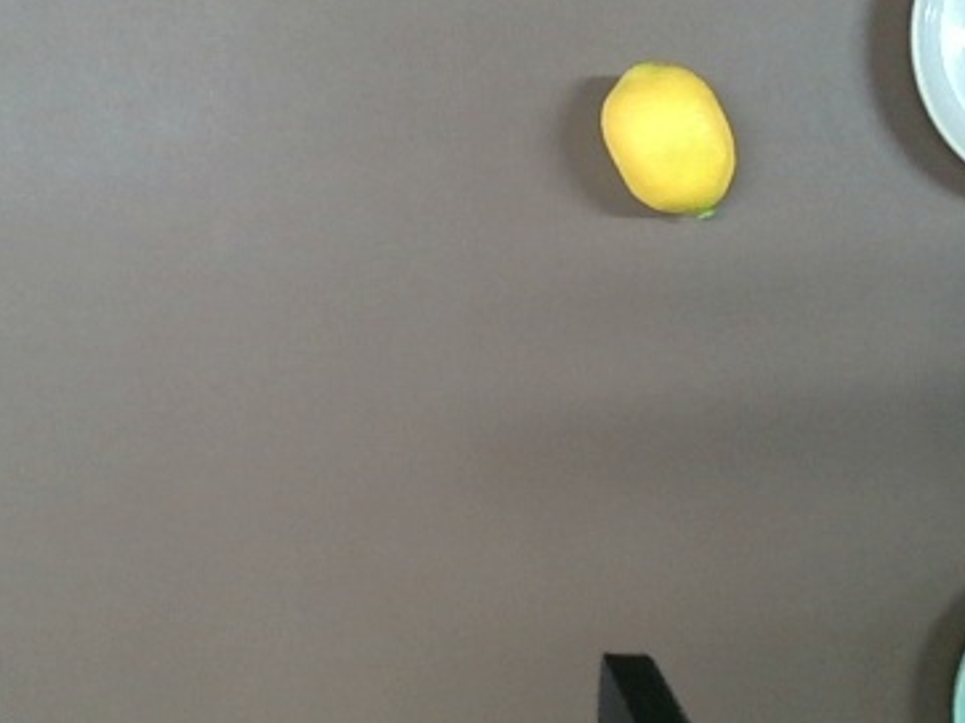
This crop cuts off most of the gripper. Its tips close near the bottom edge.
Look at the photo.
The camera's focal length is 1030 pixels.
**Question:** fingertips to the yellow lemon seen at 668,142 under 20 centimeters?
**Answer:** no

